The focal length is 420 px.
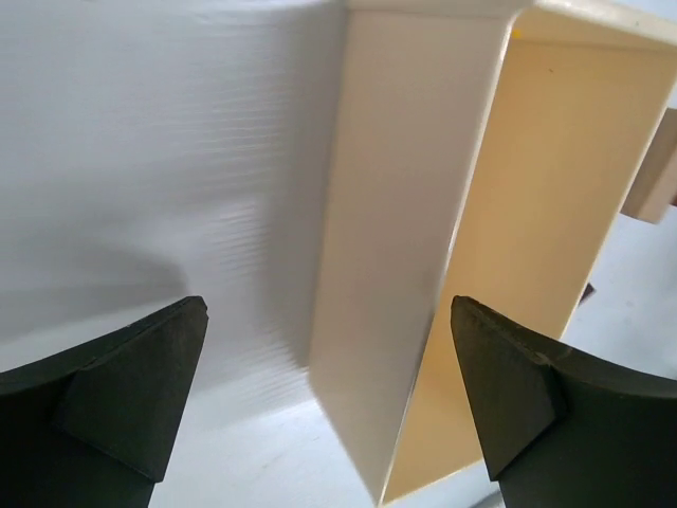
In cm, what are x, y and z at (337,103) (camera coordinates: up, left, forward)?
(5.7, 0.1, 15.1)

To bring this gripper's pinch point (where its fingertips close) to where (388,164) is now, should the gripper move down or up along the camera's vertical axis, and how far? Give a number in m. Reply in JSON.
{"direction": "up", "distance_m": 0.045}

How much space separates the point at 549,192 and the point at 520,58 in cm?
5.3

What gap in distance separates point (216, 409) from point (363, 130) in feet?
0.469

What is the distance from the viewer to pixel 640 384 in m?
0.068

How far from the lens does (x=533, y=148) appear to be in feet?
0.527

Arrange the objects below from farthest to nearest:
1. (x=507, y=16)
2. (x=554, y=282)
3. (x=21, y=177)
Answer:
(x=554, y=282), (x=21, y=177), (x=507, y=16)

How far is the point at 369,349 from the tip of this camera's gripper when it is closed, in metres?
0.023

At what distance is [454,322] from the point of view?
147 mm

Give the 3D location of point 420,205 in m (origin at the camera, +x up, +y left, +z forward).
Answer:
(0.015, -0.022, 0.116)

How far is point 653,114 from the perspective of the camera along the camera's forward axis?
12.8cm

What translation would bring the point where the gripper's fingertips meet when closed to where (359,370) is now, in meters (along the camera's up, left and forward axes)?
(-0.026, -0.013, 0.008)

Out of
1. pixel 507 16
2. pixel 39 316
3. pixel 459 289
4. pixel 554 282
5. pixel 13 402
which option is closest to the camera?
pixel 13 402

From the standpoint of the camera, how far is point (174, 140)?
0.432 feet

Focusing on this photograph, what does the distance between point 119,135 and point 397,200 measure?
0.086 m

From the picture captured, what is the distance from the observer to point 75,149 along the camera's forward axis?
12.0 centimetres

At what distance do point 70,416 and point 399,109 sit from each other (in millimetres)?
108

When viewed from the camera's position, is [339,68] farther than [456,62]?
Yes

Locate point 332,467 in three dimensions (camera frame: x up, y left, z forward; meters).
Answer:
(-0.133, 0.006, 0.264)

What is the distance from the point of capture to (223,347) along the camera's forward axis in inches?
7.08

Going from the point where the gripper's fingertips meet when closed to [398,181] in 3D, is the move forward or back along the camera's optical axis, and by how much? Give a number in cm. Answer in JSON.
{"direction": "back", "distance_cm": 2.5}

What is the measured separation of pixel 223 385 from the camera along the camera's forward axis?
190 millimetres

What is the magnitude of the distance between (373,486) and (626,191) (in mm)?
139

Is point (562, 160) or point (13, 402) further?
point (562, 160)

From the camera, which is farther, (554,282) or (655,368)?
(655,368)

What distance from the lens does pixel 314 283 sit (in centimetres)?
18.6

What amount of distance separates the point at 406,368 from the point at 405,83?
3.35 inches
